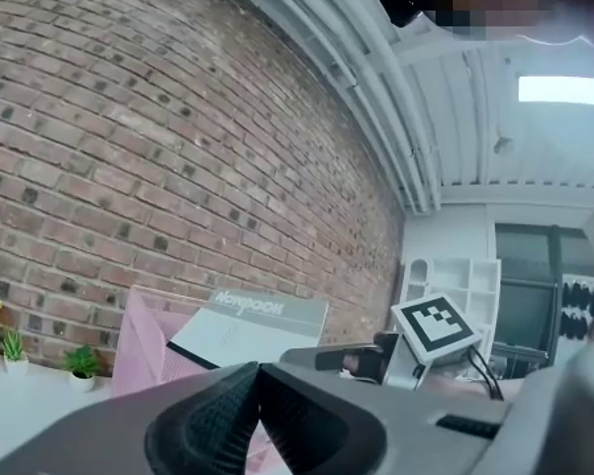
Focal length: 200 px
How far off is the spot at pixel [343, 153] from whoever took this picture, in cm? 127.3
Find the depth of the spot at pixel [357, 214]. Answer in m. 1.388
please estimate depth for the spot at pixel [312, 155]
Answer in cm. 100.4
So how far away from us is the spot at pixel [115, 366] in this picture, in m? 0.256
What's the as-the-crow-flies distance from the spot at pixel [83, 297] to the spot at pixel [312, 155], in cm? 106.7
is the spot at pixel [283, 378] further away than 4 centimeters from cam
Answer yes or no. yes
